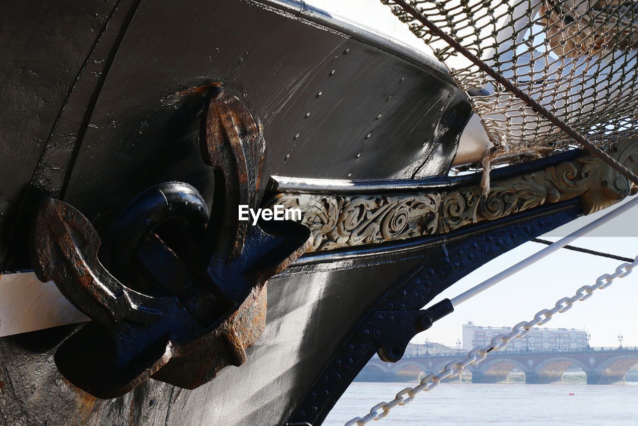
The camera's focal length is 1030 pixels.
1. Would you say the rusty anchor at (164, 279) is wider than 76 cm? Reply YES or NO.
YES
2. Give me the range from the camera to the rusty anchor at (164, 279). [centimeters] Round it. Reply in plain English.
The depth is 470 cm.
